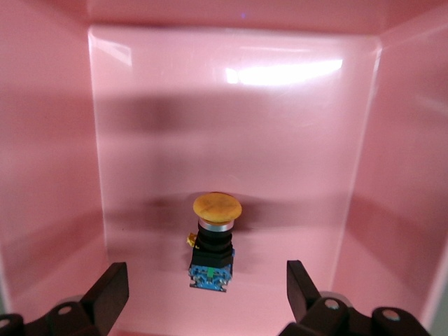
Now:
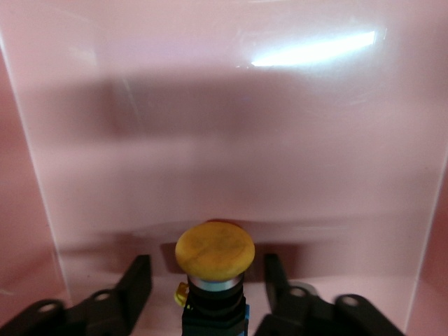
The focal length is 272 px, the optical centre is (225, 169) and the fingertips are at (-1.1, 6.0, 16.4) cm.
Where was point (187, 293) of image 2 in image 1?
[195, 239]
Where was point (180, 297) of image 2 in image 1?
[191, 241]
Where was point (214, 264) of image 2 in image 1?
[218, 213]
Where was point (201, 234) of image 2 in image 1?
[209, 198]
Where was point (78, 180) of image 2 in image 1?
[126, 161]
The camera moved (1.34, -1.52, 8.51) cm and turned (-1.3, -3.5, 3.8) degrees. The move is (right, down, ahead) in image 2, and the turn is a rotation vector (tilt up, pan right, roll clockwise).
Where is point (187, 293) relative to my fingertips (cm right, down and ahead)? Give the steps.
In image 1: (195, 239)
Lens distortion: small
With the camera's turn undone = (195, 239) rotated by (1.3, 3.5, -3.8) degrees = (216, 233)
Disparity in y = 233 - 293 = -60 px
Pixels from centre = 233 - 169 = 64 px
Depth = (focal length * move down - pixels from centre * move ahead) / disparity = (272 * (-1.52) - 64 * 8.51) / (-60) = (-413.44 - 544.64) / (-60) = -958.08 / (-60) = 16.0 cm
Right of the camera = (x - centre x) * depth / focal length = (187 - 225) * 16.0 / 272 = -2.2 cm
Down from the camera = (y - centre y) * depth / focal length = (293 - 169) * 16.0 / 272 = 7.3 cm
Offset = (right, down, depth) - fingertips = (-2.2, 7.3, 16.0) - (-1.1, 6.0, 16.4) = (-1.1, 1.3, -0.4) cm
Between the fingers? maybe
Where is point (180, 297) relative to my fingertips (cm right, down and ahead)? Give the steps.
In image 1: (191, 241)
Lens distortion: small
With the camera's turn undone = (191, 241) rotated by (1.3, 3.5, -3.8) degrees = (212, 236)
Disparity in y = 236 - 297 = -61 px
Pixels from centre = 236 - 169 = 67 px
Depth = (focal length * move down - pixels from centre * move ahead) / disparity = (272 * (-1.52) - 67 * 8.51) / (-61) = (-413.44 - 570.17) / (-61) = -983.61 / (-61) = 16.1 cm
Right of the camera = (x - centre x) * depth / focal length = (180 - 225) * 16.1 / 272 = -2.7 cm
Down from the camera = (y - centre y) * depth / focal length = (297 - 169) * 16.1 / 272 = 7.6 cm
Offset = (right, down, depth) - fingertips = (-2.7, 7.6, 16.1) - (-1.1, 6.0, 16.4) = (-1.6, 1.6, -0.3) cm
Between the fingers? maybe
